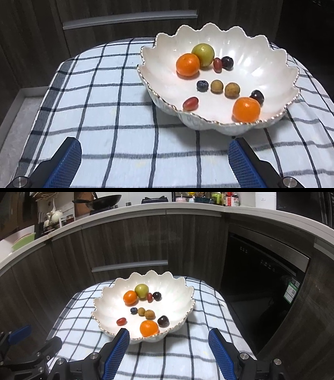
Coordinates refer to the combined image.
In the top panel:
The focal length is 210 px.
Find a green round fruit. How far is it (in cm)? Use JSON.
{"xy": [203, 54], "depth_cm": 39.4}
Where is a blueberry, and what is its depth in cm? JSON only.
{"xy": [202, 85], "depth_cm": 36.0}
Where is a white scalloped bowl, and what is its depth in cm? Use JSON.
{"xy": [265, 69], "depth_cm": 37.2}
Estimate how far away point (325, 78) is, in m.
0.563
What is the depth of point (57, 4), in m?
0.761
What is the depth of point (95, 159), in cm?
27.5
